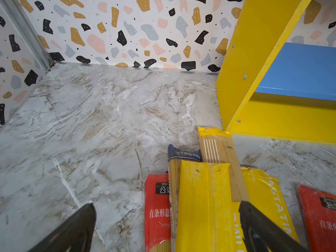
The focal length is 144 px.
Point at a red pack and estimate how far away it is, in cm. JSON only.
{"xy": [156, 209], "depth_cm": 24.8}
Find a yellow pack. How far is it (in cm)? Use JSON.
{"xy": [203, 206], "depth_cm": 21.3}
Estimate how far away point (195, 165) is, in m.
0.253
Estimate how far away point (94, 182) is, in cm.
29.7
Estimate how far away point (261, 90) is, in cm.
27.6
